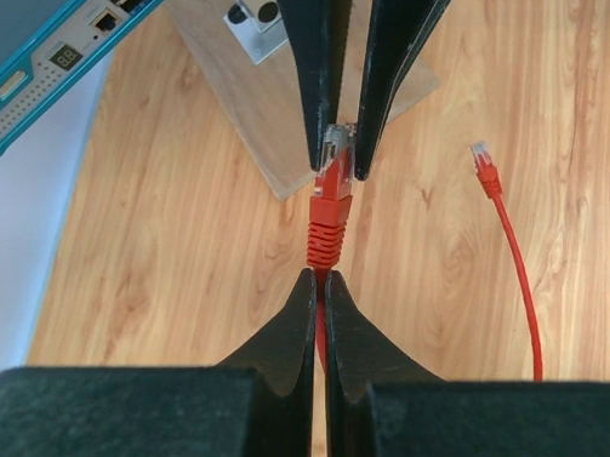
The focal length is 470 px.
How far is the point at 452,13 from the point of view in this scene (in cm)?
52.7

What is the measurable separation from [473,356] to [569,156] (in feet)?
0.705

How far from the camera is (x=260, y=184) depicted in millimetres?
572

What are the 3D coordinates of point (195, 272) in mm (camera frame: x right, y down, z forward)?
(-131, 53, 578)

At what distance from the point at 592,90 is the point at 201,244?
0.459 meters

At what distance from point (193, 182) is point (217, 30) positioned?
212 mm

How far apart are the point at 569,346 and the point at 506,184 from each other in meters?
0.162

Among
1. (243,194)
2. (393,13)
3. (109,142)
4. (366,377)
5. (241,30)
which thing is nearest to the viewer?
(366,377)

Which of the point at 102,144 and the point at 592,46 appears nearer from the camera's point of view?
the point at 592,46

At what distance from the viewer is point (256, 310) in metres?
0.536

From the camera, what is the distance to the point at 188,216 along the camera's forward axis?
0.602m

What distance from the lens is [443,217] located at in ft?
1.575

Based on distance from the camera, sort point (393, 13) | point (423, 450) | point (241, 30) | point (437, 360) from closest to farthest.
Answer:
point (423, 450), point (393, 13), point (437, 360), point (241, 30)

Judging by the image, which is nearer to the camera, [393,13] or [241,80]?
[393,13]

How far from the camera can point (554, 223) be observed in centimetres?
43.8

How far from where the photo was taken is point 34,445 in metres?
0.032

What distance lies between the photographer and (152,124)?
66.1cm

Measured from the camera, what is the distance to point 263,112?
581mm

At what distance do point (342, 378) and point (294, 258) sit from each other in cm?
45.9

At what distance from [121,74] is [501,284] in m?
0.600

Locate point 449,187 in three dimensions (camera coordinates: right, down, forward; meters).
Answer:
(0.150, -0.043, 0.484)

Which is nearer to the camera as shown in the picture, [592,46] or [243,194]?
[592,46]

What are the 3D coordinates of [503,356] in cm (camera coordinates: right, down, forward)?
(18.4, 11.9, 42.9)
